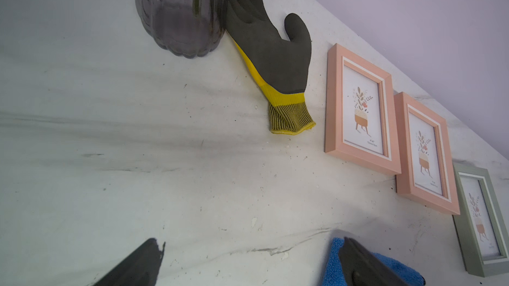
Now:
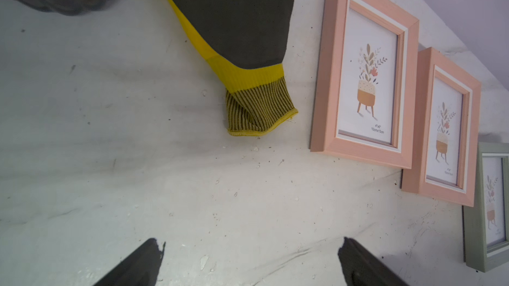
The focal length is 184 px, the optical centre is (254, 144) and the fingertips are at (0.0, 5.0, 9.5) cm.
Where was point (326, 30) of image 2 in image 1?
[330, 76]
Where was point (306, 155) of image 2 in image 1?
[322, 156]
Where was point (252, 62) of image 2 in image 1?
[286, 90]
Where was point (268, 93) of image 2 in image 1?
[296, 110]
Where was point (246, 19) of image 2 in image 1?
[283, 66]
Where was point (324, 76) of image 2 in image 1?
[331, 104]
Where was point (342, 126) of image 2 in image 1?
[346, 137]
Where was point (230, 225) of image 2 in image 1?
[272, 197]
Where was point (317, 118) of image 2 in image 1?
[329, 130]
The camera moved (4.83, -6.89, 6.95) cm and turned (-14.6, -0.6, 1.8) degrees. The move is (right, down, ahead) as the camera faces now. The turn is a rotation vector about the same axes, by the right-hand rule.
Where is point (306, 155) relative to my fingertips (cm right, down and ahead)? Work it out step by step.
In image 1: (322, 156)
Lens distortion: small
Corrected for the turn = (322, 156) rotated by (14.6, 0.6, -1.8) degrees = (325, 106)
Shift in y = 106 - 155 = -49 px
Pixels from centre = 106 - 144 = -38 px
Depth = (focal length * move down - pixels from centre * move ahead) / shift = (184 * (-6.89) - (-38) * 6.95) / (-49) = (-1267.76 - (-264.1)) / (-49) = -1003.66 / (-49) = 20.5 cm
Right of the camera = (x - centre x) * depth / focal length = (306 - 254) * 20.5 / 184 = 5.8 cm
Down from the camera = (y - centre y) * depth / focal length = (155 - 144) * 20.5 / 184 = 1.2 cm
From the fingertips = (right, down, depth) - fingertips = (5.8, 1.2, 20.5) - (0.0, 5.0, 9.5) = (5.8, -3.8, 11.0) cm
Is that point where the fingertips would close? no
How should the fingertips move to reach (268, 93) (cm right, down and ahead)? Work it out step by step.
In image 1: (296, 110)
Lens distortion: small
Corrected for the turn = (296, 110) rotated by (14.6, 0.6, -1.8) degrees = (300, 56)
Shift in y = 56 - 93 = -37 px
Pixels from centre = 56 - 144 = -88 px
Depth = (focal length * move down - pixels from centre * move ahead) / shift = (184 * (-6.89) - (-88) * 6.95) / (-37) = (-1267.76 - (-611.6)) / (-37) = -656.16 / (-37) = 17.7 cm
Right of the camera ~ 1.4 cm
Down from the camera ~ -4.7 cm
From the fingertips = (right, down, depth) - fingertips = (1.4, -4.7, 17.7) - (0.0, 5.0, 9.5) = (1.4, -9.7, 8.2) cm
Is that point where the fingertips would close? no
